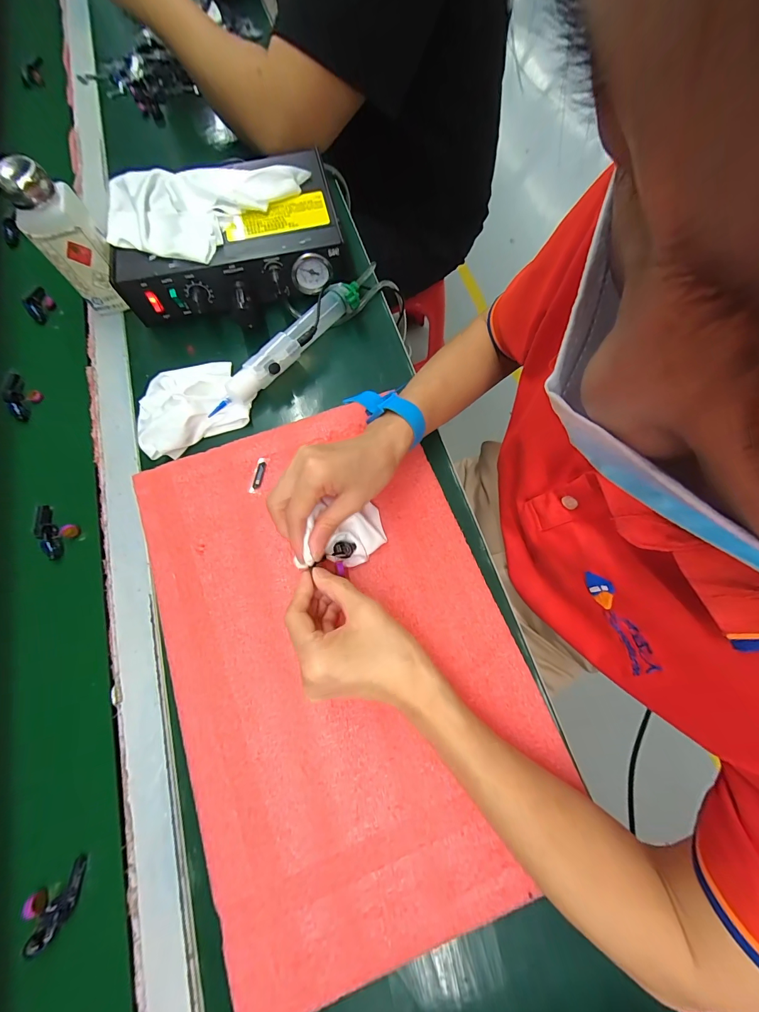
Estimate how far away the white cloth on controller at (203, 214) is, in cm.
36.8
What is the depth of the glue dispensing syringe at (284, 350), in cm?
37.0
